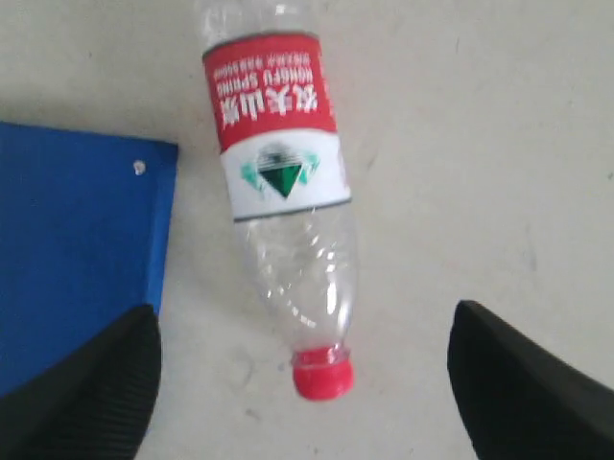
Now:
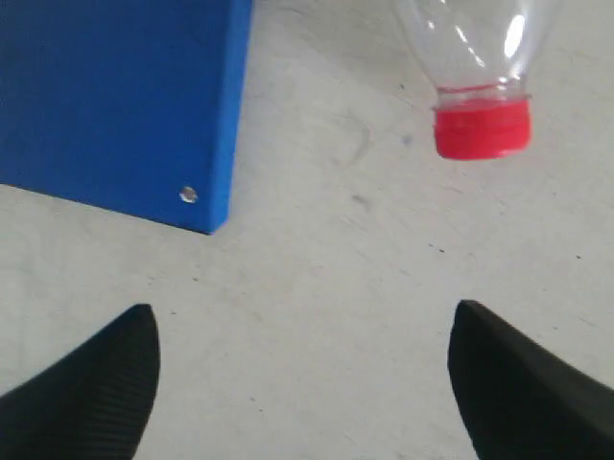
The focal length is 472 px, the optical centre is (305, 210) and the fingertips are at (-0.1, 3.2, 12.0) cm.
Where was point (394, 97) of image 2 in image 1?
[269, 336]
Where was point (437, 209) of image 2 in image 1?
[308, 418]
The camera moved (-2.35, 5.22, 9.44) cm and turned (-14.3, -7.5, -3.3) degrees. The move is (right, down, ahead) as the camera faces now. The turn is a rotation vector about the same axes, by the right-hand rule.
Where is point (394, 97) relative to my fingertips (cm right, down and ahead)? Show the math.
Match in image 1: (269, 336)
Lens distortion: small
Without the rotation = (269, 336) rotated by (14.3, 7.5, 3.3) degrees = (328, 215)
Parallax in y = 215 - 97 = 118 px
Pixels from centre = 215 - 210 = 5 px
Depth = (focal length * move down - pixels from centre * move ahead) / parallax = (472 * 5.22 - 5 * 9.44) / 118 = (2463.84 - 47.2) / 118 = 2416.64 / 118 = 20.5 cm
Right of the camera = (x - centre x) * depth / focal length = (394 - 305) * 20.5 / 472 = 3.9 cm
Down from the camera = (y - centre y) * depth / focal length = (97 - 210) * 20.5 / 472 = -4.9 cm
Offset = (right, down, depth) - fingertips = (3.9, -4.9, 20.5) - (-0.1, 3.2, 12.0) = (4.0, -8.1, 8.5) cm
If I closed now, would that point be between the fingertips? no
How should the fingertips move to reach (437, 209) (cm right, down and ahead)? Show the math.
Match in image 1: (308, 418)
Lens distortion: small
Without the rotation = (308, 418) rotated by (14.3, 7.5, 3.3) degrees = (360, 291)
Parallax in y = 291 - 209 = 82 px
Pixels from centre = 291 - 210 = 81 px
Depth = (focal length * move down - pixels from centre * move ahead) / parallax = (472 * 5.22 - 81 * 9.44) / 82 = (2463.84 - 764.64) / 82 = 1699.2 / 82 = 20.7 cm
Right of the camera = (x - centre x) * depth / focal length = (437 - 305) * 20.7 / 472 = 5.8 cm
Down from the camera = (y - centre y) * depth / focal length = (209 - 210) * 20.7 / 472 = 0.0 cm
Offset = (right, down, depth) - fingertips = (5.8, 0.0, 20.7) - (-0.1, 3.2, 12.0) = (5.9, -3.2, 8.7) cm
If I closed now, would that point be between the fingertips? no
